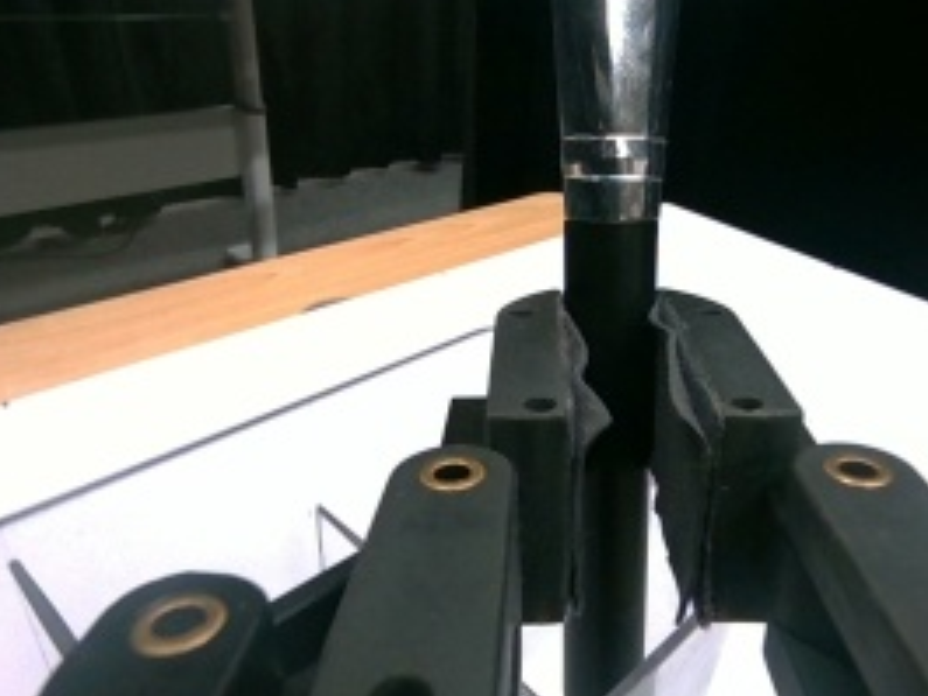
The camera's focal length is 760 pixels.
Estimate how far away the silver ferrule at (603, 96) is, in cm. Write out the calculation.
True size ≈ 1.2 cm
Edges: (558, 96), (667, 96)
Size in the image = 667 − 558 = 109 px
Distance from the camera = focal length × true size / size in the image = 760 × 1.2 / 109 = 8.4 cm
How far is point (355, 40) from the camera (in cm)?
213.5
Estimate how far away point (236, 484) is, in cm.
11.4
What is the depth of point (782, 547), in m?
0.079
